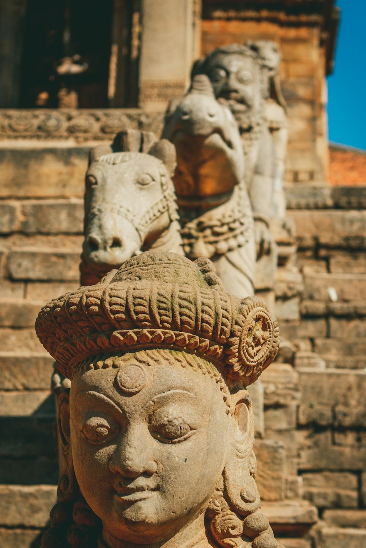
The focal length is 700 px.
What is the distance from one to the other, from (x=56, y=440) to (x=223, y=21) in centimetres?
857

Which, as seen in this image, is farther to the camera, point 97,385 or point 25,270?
point 25,270

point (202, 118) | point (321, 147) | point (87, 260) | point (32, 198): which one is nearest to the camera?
point (87, 260)

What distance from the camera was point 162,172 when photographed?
3933mm

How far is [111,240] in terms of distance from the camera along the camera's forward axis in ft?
11.8

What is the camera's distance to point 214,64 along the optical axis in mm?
5828

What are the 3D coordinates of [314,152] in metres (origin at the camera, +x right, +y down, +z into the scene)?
(2.00, -1.85, 10.68)

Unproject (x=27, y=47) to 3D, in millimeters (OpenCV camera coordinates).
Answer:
(-2511, -3656, 11333)

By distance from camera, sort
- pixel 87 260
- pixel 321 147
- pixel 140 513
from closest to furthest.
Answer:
pixel 140 513
pixel 87 260
pixel 321 147

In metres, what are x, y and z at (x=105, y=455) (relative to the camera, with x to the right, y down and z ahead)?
(-0.28, 0.65, 2.50)

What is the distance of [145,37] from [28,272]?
4339 mm

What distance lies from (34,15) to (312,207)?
237 inches

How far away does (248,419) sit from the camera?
2.90m

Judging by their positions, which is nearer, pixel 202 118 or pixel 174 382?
pixel 174 382

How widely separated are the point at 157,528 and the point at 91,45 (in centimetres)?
1009

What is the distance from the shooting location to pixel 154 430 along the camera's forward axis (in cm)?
250

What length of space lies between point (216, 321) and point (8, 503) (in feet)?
7.85

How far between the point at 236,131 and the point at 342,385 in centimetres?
251

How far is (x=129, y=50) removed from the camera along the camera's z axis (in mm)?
10444

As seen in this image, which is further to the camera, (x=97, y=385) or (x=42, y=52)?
(x=42, y=52)

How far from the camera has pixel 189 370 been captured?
2594 mm

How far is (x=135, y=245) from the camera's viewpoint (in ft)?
12.0

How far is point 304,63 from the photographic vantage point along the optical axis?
36.3 ft
